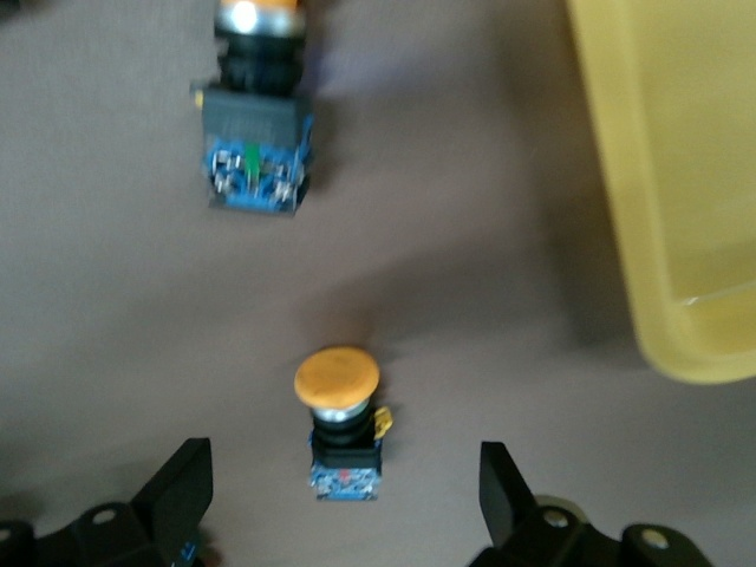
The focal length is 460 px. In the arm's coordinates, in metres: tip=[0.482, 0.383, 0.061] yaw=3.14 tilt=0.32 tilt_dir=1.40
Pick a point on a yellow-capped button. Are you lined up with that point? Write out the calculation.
Yellow-capped button: at (339, 377)
Spot straight below the gripper: (360, 380)
Gap right in the picture ≈ -0.010 m
Gap up in the picture ≈ 0.001 m
Picture right, in the arm's axes = (cos(yaw), sin(yaw)) = (cos(3.14), sin(3.14)) = (-1.000, 0.002)
Picture up, in the arm's axes = (-sin(yaw), cos(yaw)) = (-0.002, -1.000)
Move = gap right * picture right + gap up * picture up = -0.010 * (-1.000, 0.002) + 0.001 * (-0.002, -1.000) = (0.010, -0.001) m
New position = tip + move = (0.482, 0.383) + (0.010, -0.001) = (0.492, 0.382) m
Length of the move = sqrt(0.010^2 + (-0.001)^2) = 0.010 m
Lined up (within 0.02 m)? 0.010 < 0.02, so yes
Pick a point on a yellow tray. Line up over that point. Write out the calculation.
Yellow tray: at (667, 64)
Spot straight below the gripper: (360, 380)
Gap right in the picture ≈ 0.112 m
Gap up in the picture ≈ 0.126 m
Picture right, in the arm's axes = (cos(yaw), sin(yaw)) = (cos(3.14), sin(3.14)) = (-1.000, 0.002)
Picture up, in the arm's axes = (-sin(yaw), cos(yaw)) = (-0.002, -1.000)
Move = gap right * picture right + gap up * picture up = 0.112 * (-1.000, 0.002) + 0.126 * (-0.002, -1.000) = (-0.112, -0.126) m
New position = tip + move = (0.482, 0.383) + (-0.112, -0.126) = (0.370, 0.257) m
Length of the move = sqrt((-0.112)^2 + (-0.126)^2) = 0.169 m
Lined up to begin with (within 0.02 m)? 0.169 >= 0.02, so no
